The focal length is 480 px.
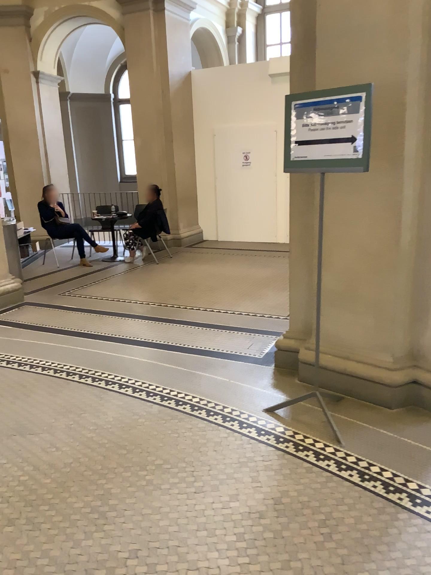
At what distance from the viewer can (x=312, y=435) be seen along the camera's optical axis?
264 centimetres

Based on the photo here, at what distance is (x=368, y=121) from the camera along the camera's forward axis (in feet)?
7.52

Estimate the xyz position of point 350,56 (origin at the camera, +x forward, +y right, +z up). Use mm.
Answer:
(2678, 749, 1284)

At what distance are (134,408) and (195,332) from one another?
142cm

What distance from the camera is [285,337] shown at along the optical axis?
3.58 meters

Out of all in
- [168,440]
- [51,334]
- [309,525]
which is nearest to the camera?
[309,525]

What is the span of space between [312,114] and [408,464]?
182 cm

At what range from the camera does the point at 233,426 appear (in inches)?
109

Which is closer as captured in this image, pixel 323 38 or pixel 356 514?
pixel 356 514

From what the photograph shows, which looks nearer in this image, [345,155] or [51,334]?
[345,155]

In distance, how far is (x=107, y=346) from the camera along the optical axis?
13.6 feet

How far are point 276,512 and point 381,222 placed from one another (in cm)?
167

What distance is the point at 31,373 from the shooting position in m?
3.65

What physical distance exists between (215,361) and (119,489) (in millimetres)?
1547

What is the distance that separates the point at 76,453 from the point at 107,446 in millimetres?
166

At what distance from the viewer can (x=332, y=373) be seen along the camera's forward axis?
3.13 metres

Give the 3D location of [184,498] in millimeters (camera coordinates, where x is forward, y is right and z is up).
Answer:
(2186, -148, -971)

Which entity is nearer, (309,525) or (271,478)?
(309,525)

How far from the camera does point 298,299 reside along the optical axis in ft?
11.2

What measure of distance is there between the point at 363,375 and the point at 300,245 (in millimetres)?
939

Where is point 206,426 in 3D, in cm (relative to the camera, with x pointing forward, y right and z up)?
(278, -6, -82)

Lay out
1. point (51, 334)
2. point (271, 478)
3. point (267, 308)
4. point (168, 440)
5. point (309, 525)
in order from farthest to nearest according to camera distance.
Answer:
point (267, 308) → point (51, 334) → point (168, 440) → point (271, 478) → point (309, 525)

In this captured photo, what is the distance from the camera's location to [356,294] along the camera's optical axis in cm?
299
